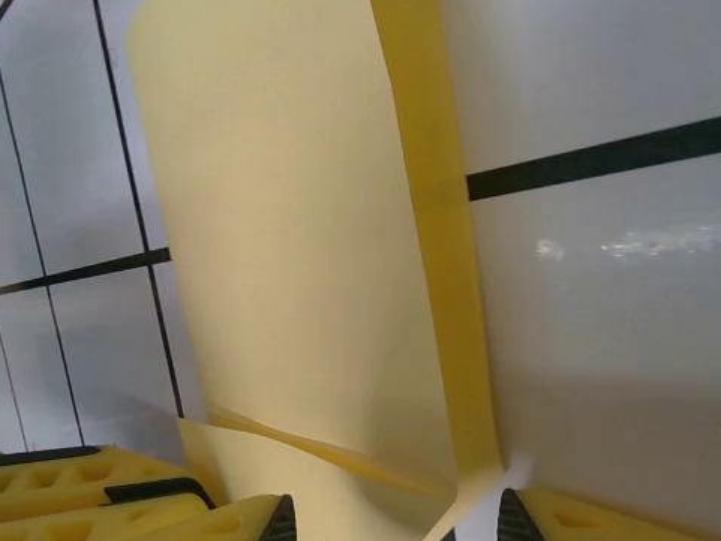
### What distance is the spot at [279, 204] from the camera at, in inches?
4.4 in

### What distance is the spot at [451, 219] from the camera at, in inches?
3.5 in

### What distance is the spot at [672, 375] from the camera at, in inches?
2.8 in

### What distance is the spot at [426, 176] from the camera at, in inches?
3.4 in

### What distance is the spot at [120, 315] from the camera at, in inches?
7.8 in

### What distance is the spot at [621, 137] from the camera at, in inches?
2.9 in

